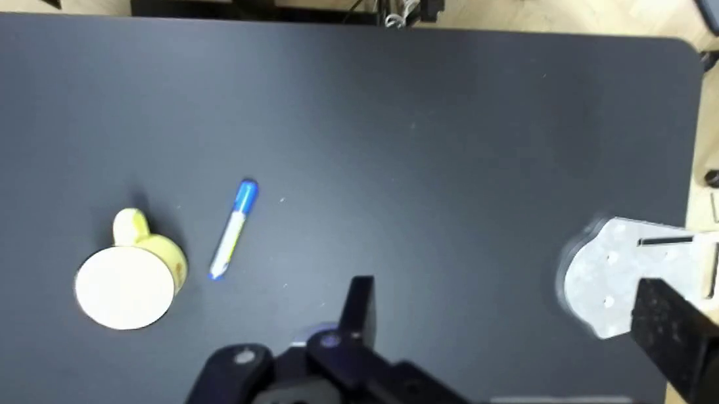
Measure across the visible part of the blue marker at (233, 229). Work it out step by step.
Physical size: about 13.0 cm
Edge pixels: (216, 279), (251, 181)
Size in pixels = sqrt((251 - 216)^2 + (279 - 181)^2) = 104 px
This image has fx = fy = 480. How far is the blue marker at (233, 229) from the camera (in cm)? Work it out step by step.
Depth = focal length * physical size / size in pixels = 480 * 13.0 / 104 = 60.0 cm
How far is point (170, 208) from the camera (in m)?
0.581
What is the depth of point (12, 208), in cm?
54.4
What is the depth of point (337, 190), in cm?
62.1
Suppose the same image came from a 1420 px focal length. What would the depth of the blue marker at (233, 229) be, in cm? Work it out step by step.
Depth = focal length * physical size / size in pixels = 1420 * 13.0 / 104 = 177.5 cm
